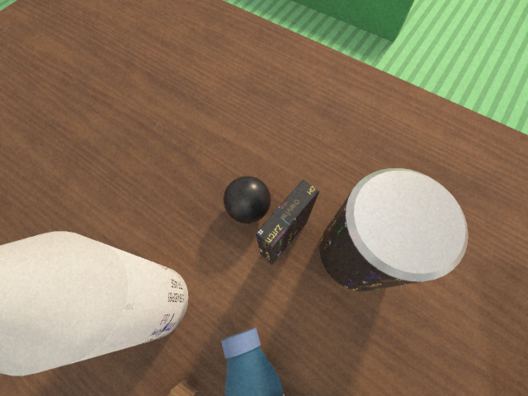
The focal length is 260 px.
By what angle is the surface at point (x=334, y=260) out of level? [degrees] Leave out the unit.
90
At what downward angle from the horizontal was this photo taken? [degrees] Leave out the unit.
68
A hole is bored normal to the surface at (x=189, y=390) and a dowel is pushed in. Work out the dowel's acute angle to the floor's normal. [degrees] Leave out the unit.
90
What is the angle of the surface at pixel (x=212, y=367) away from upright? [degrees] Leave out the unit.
90
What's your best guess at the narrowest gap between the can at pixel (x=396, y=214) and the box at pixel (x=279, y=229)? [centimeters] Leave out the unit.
1.9
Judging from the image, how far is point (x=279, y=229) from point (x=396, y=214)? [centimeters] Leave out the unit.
7.6
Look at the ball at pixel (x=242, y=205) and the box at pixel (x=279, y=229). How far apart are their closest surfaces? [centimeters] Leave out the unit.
1.8
